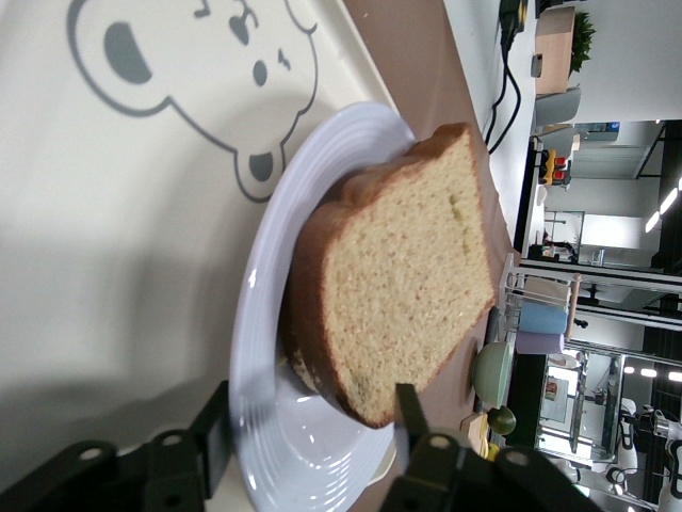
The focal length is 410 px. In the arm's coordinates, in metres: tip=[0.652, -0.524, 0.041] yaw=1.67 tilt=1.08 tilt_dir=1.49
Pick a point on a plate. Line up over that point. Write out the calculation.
Plate: pixel (309, 458)
Where the gripper would land: (233, 389)
Gap right in the picture ≈ 0.015 m
Gap up in the picture ≈ -0.037 m
Picture right, in the arm's axes = (cos(yaw), sin(yaw)) = (cos(1.67), sin(1.67)) = (-0.099, 0.995)
Picture up, in the arm's axes = (-sin(yaw), cos(yaw)) = (-0.995, -0.099)
Move = gap right × picture right + gap up × picture up = 0.015 × (-0.099, 0.995) + (-0.037) × (-0.995, -0.099) = (0.035, 0.019) m
Target = tip + move = (0.652, -0.524) + (0.035, 0.019) = (0.687, -0.505) m
Length of the move = √(0.035² + 0.019²) = 0.040 m
Already lined up (within 0.02 m)? 0.040 ≥ 0.02, so no
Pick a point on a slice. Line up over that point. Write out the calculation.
Slice: pixel (389, 288)
Where the gripper would land: (233, 389)
Gap right in the picture ≈ 0.043 m
Gap up in the picture ≈ 0.043 m
Picture right, in the arm's axes = (cos(yaw), sin(yaw)) = (cos(1.67), sin(1.67)) = (-0.099, 0.995)
Picture up, in the arm's axes = (-sin(yaw), cos(yaw)) = (-0.995, -0.099)
Move = gap right × picture right + gap up × picture up = 0.043 × (-0.099, 0.995) + 0.043 × (-0.995, -0.099) = (-0.047, 0.039) m
Target = tip + move = (0.652, -0.524) + (-0.047, 0.039) = (0.605, -0.485) m
Length of the move = √((-0.047)² + 0.039²) = 0.061 m
Already lined up (within 0.02 m)? 0.061 ≥ 0.02, so no
